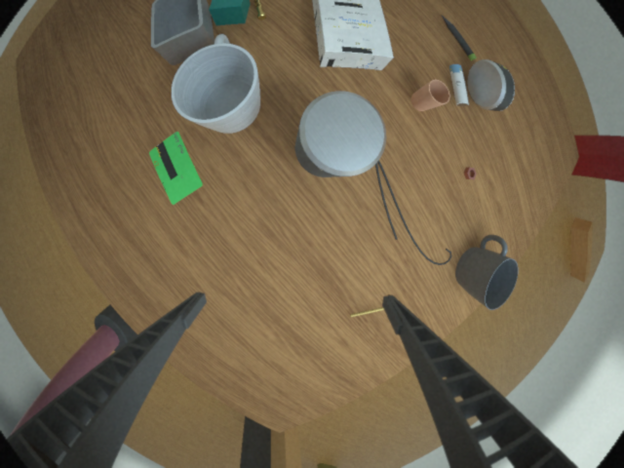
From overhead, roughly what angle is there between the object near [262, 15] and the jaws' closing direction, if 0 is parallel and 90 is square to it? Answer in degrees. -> 74°
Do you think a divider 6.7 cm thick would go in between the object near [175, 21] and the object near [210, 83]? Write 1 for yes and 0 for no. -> 0
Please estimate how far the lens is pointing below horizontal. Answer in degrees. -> 75°
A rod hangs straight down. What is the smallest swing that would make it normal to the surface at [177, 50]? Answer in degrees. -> 90°
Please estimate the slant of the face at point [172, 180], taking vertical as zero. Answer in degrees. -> 90°
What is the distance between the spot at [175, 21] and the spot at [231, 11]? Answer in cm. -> 10.7 cm
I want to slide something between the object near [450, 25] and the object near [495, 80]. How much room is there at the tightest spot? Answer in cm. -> 2.8 cm
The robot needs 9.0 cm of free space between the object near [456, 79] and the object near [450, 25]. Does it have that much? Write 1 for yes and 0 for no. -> 0
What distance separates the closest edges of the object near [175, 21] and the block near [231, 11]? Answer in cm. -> 0.6 cm
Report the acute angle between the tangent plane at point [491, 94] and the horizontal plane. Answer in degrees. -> 90°
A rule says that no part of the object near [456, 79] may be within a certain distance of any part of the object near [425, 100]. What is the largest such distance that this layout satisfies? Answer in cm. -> 5.4 cm
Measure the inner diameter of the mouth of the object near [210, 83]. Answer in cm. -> 8.2 cm
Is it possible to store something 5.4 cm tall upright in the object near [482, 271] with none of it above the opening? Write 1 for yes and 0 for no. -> 1
